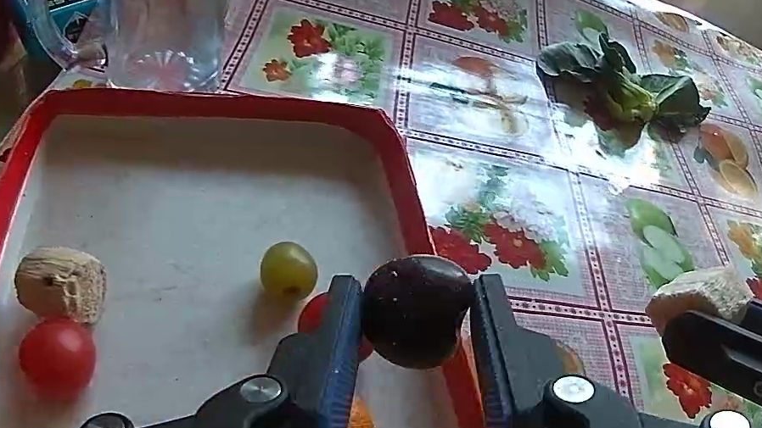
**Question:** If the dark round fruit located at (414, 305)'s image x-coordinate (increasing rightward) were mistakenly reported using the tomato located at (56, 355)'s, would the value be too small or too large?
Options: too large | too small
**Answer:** too small

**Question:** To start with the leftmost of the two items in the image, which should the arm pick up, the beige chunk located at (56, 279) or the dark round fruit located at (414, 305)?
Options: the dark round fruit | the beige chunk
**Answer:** the beige chunk

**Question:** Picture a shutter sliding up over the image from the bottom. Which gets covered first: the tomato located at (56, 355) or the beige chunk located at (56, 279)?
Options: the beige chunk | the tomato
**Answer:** the tomato

